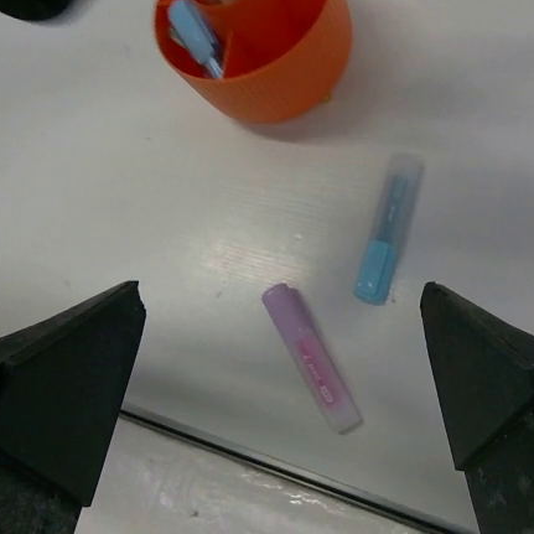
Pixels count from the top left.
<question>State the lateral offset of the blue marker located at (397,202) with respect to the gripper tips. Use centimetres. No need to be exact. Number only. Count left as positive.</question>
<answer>-8</answer>
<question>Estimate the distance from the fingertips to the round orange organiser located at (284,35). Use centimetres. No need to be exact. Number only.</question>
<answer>28</answer>
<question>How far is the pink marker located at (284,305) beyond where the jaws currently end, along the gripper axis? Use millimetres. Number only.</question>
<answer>123</answer>
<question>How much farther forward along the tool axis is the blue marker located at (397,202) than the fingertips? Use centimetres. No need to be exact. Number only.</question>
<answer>18</answer>
